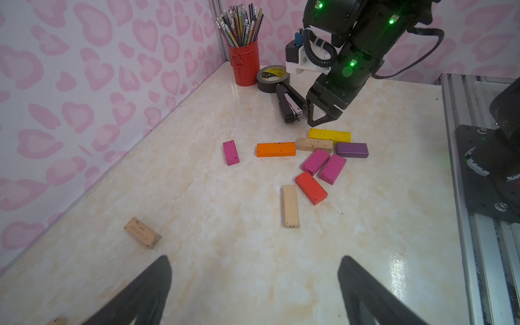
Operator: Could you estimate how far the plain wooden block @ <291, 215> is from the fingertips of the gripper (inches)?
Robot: Distance is 9.3 inches.
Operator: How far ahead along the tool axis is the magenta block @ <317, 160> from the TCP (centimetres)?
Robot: About 27.6 centimetres, forward only.
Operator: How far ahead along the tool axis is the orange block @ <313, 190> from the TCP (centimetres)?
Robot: Approximately 21.9 centimetres.
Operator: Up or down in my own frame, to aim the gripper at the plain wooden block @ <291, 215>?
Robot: In the end effector's frame, the vertical direction toward the plain wooden block @ <291, 215> is down.
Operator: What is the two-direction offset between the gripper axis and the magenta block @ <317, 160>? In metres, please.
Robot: To center the magenta block @ <317, 160> on the tool axis, the gripper moves 0.130 metres to the right and 0.082 metres down.
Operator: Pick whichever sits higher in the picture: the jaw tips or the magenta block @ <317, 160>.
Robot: In the picture, the magenta block @ <317, 160> appears higher than the jaw tips.
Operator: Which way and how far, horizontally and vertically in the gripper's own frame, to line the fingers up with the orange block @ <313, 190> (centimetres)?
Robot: The alignment correction needed for the orange block @ <313, 190> in the gripper's frame is 11.0 centimetres to the right and 11.2 centimetres down.
